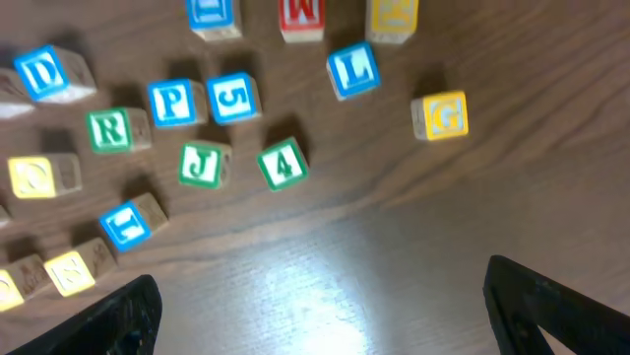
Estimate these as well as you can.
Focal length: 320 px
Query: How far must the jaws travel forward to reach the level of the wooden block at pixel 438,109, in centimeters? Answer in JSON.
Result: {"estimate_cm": 15.2}
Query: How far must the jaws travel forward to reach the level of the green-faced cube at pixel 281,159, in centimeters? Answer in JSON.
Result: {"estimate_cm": 14.3}
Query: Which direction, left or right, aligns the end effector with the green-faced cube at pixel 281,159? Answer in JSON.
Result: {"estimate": "left"}
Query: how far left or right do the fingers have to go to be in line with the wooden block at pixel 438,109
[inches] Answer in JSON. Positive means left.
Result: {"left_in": -3.5}
